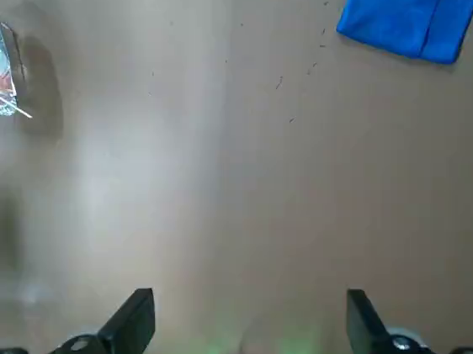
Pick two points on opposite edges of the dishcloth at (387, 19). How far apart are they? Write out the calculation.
Real span ≈ 17.9 cm
Endpoints: (340, 19), (470, 19)
Span in pixels = 470 − 340 = 130 px
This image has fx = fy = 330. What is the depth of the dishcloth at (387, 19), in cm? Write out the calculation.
Depth = focal length × real span / span in pixels = 330 × 17.9 / 130 = 45.4 cm
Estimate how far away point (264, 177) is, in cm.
53.6
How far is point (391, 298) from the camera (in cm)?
59.6
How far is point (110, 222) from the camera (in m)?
0.579
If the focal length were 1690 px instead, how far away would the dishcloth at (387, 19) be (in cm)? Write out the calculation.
Depth = focal length × real span / span in pixels = 1690 × 17.9 / 130 = 232.7 cm
